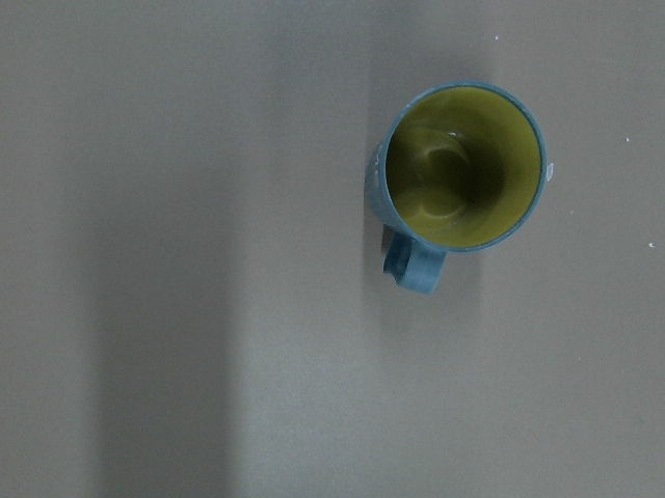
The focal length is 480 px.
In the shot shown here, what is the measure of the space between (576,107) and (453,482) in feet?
0.929

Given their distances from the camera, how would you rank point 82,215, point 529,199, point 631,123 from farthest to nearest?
point 631,123 > point 82,215 > point 529,199

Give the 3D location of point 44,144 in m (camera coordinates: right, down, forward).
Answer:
(-0.191, -0.068, 0.316)

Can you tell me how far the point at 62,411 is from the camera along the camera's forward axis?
32.8cm

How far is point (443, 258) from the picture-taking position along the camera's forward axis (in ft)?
0.830

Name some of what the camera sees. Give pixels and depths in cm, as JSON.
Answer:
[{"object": "cup", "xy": [457, 171], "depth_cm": 33.5}]

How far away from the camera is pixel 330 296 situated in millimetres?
335

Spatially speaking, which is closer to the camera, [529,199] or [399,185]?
[529,199]

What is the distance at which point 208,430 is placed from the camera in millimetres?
335

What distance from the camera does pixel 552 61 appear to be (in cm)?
33.5

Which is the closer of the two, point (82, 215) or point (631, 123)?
point (82, 215)

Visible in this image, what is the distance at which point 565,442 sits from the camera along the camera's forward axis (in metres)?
0.352

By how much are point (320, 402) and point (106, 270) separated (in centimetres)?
17.2

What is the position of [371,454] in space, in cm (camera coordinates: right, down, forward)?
(2.7, 14.8, 34.3)

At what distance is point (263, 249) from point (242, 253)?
0.047 feet

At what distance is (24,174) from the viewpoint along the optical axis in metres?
0.317

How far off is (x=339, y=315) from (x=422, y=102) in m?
0.155

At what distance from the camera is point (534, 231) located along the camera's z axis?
342 millimetres
